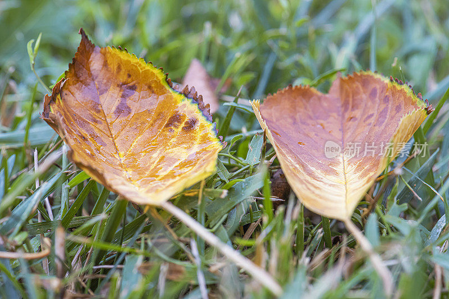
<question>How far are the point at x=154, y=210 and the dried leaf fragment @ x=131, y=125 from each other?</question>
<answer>About 2.8 cm</answer>
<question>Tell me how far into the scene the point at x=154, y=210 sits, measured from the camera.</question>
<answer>About 12.7 cm</answer>
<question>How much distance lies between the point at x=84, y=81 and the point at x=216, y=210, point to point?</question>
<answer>About 5.2 cm</answer>
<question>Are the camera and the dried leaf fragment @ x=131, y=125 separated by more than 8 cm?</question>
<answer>Yep</answer>
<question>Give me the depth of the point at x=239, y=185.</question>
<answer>About 13.7 cm</answer>
